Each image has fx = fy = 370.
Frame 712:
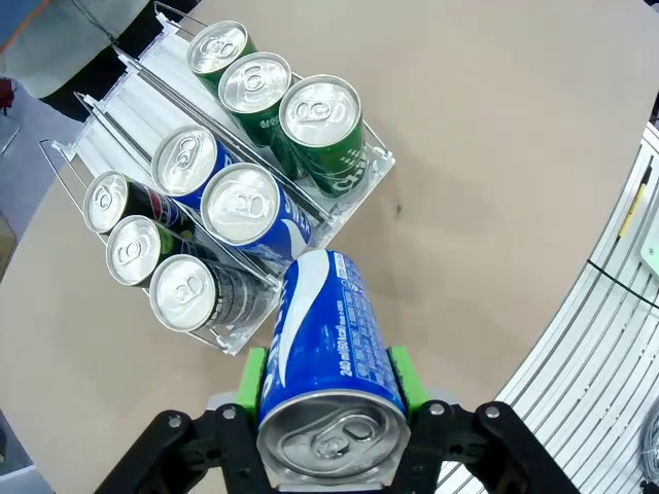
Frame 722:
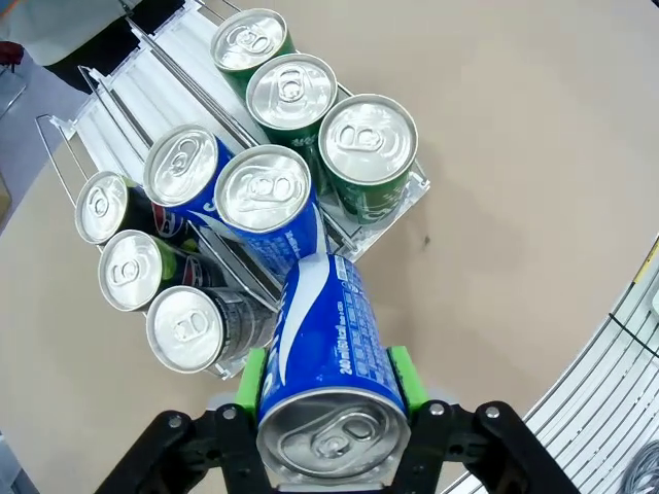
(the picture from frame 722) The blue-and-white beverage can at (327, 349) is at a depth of 4.6 inches.
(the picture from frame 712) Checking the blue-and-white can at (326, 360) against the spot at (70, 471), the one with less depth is the blue-and-white can at (326, 360).
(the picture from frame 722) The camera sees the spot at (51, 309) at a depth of 14.0 inches.
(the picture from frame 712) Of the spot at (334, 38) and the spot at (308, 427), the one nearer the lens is the spot at (308, 427).
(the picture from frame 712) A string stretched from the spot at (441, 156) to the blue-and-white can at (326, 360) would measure 11.6 inches.
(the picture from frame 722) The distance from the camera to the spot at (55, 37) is 13.5 inches.
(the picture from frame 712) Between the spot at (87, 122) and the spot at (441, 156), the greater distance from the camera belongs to the spot at (87, 122).
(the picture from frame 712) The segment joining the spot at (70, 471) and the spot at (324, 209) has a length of 20.0 inches.
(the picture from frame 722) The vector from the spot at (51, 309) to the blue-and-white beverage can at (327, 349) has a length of 16.3 inches.
